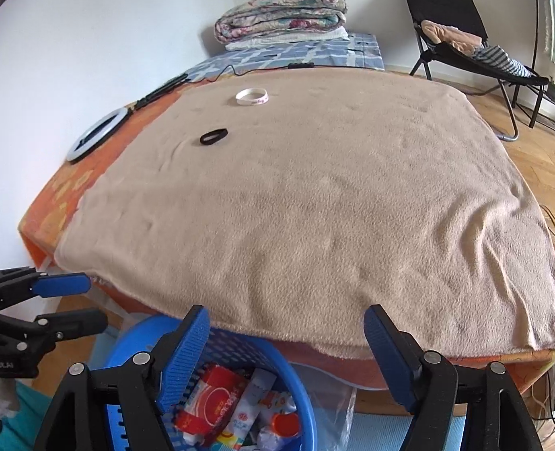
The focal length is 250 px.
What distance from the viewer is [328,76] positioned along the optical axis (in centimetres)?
42.5

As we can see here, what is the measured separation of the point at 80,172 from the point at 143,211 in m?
0.387

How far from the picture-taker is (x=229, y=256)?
0.644 feet

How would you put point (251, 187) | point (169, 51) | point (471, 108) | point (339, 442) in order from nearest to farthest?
point (251, 187), point (339, 442), point (471, 108), point (169, 51)

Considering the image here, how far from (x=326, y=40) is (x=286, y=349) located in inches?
51.99

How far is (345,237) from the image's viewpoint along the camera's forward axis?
7.44 inches

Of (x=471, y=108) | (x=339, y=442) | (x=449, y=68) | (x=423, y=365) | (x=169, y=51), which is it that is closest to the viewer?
(x=423, y=365)

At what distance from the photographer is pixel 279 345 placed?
0.633 feet

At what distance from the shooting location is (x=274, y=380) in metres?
0.342

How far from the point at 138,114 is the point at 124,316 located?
21.86 inches

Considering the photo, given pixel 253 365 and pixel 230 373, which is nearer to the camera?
pixel 230 373

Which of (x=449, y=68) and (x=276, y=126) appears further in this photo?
(x=449, y=68)

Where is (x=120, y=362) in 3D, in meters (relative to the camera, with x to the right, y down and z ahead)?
(-0.183, 0.152, 0.209)

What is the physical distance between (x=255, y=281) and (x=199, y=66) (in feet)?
4.154

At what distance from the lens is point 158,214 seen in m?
0.247

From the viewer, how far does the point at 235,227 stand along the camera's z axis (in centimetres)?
21.6

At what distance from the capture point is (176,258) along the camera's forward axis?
0.672 feet

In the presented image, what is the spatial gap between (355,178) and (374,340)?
16.7 centimetres

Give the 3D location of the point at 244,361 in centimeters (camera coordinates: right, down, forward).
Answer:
(-5.3, 21.0, 34.3)

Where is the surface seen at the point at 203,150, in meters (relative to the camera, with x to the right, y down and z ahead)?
(-0.099, -0.100, 0.309)

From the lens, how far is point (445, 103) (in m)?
0.327

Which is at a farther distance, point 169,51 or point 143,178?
point 169,51

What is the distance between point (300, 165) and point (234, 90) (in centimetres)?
31.8
